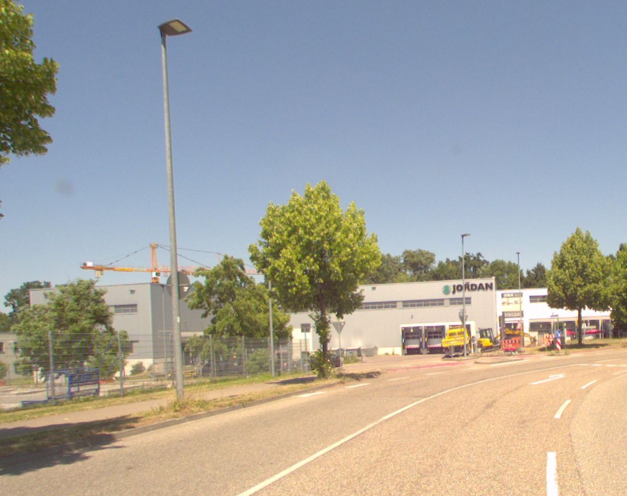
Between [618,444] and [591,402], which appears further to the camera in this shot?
[591,402]

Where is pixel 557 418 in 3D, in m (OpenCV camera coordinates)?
(4.45, 3.03, 8.43)

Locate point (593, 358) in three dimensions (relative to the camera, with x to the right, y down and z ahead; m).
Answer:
(16.19, 6.02, 26.65)

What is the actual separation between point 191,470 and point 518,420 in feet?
17.8

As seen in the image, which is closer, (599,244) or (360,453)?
(360,453)

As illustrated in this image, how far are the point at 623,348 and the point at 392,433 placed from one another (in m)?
34.6

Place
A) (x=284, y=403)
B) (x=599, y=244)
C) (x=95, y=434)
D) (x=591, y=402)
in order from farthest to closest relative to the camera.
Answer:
(x=599, y=244), (x=284, y=403), (x=591, y=402), (x=95, y=434)

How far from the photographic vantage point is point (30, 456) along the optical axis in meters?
7.90

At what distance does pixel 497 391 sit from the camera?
13.5 m

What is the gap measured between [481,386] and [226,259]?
2931 centimetres

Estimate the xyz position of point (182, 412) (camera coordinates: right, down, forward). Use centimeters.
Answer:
(-255, 332, 1114)

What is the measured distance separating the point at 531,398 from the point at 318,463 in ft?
24.6

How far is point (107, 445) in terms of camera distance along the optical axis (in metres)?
8.64

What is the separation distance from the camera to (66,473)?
688 centimetres

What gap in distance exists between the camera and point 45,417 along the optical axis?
44.3ft

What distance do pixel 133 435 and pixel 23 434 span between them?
2431 millimetres

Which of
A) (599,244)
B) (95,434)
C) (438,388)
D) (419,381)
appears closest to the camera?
(95,434)

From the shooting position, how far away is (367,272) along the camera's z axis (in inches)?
804

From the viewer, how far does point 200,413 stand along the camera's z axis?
11.2 metres

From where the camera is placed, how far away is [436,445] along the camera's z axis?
268 inches

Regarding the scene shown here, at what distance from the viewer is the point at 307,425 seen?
9.49 meters

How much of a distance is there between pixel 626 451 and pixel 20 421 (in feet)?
41.5

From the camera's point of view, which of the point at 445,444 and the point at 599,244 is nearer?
the point at 445,444
